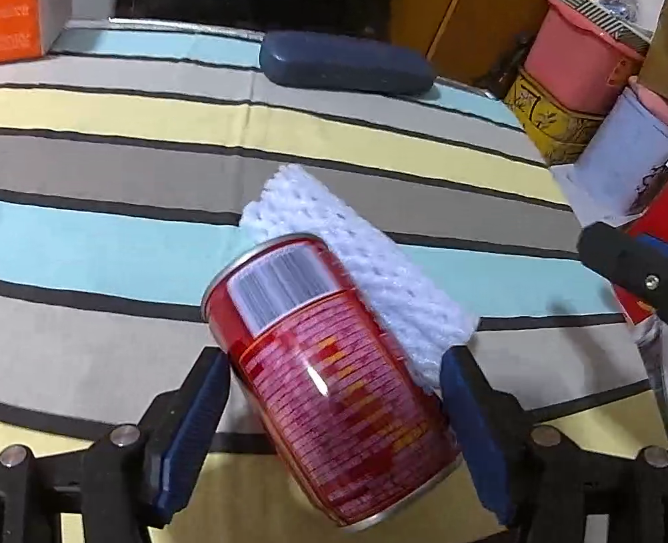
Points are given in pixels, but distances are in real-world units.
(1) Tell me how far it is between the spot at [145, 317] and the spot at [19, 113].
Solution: 0.170 metres
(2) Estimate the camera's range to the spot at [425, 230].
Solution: 0.219 metres
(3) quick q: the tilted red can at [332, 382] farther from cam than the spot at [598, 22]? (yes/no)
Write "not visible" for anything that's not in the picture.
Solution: no
